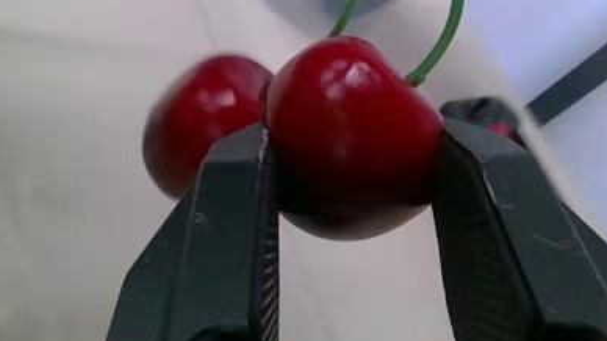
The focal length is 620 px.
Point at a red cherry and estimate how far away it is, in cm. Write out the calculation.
Location: (213, 99)
Endpoints: (147, 168), (257, 63)
Apparent size = sqrt((257 - 147)^2 + (168 - 63)^2) = 152 px
Physical size: about 2.7 cm
Distance from the camera = focal length * physical size / apparent size = 620 * 2.7 / 152 = 11.0 cm
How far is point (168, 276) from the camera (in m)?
0.064
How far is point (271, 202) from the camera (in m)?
0.079
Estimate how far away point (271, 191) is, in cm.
8.1
